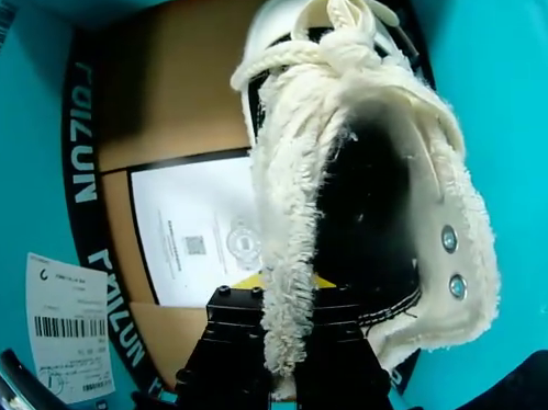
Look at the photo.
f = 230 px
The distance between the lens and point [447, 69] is 86 millimetres.
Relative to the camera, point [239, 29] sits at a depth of 128 millimetres.
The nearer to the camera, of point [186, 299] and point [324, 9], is point [324, 9].
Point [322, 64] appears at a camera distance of 65 millimetres.
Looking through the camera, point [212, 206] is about 152 millimetres away.
